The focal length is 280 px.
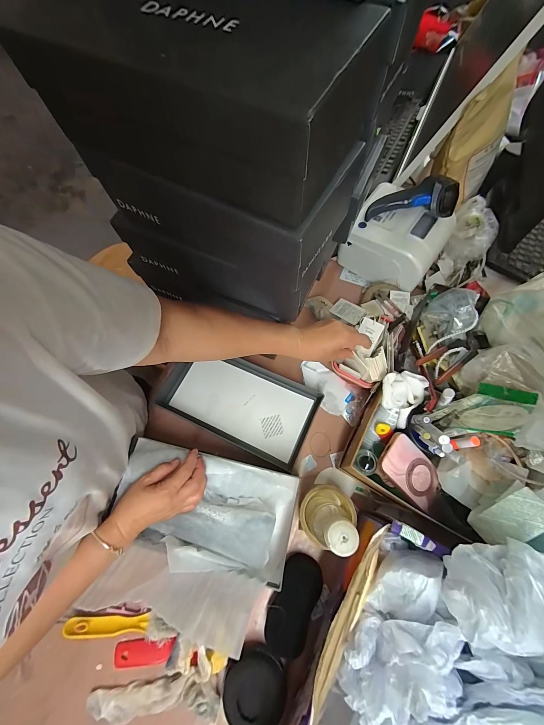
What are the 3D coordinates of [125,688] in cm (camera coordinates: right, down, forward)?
(-22.4, 50.0, 43.3)

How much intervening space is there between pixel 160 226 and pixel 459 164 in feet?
2.058

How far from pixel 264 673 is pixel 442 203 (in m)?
0.848

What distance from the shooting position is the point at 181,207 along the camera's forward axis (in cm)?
32.6

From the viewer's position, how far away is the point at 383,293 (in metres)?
0.649

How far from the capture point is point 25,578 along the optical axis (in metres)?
0.232

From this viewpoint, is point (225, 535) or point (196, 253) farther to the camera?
point (225, 535)

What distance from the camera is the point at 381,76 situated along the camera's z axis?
28.1 cm

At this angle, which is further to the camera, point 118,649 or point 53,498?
point 118,649

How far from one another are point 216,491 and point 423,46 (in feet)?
4.092

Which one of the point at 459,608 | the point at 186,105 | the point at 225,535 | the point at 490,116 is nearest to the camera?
the point at 186,105

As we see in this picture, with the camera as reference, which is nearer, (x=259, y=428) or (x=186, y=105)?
(x=186, y=105)

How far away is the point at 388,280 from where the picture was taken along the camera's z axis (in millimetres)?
640

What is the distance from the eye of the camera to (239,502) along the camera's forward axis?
18.96 inches

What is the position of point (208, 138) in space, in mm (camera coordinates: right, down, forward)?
(-54, -187, 237)

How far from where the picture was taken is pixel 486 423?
40.0cm

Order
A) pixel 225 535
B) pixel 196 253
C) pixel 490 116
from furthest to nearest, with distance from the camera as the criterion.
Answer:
pixel 490 116 > pixel 225 535 > pixel 196 253

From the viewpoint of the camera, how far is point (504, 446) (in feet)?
1.628

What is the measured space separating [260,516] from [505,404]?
41.6 cm

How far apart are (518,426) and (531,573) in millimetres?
168

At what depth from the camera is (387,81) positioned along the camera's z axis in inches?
12.19

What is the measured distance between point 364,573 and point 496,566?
0.484 ft

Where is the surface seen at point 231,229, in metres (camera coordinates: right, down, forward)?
(-0.043, -0.143, 0.304)
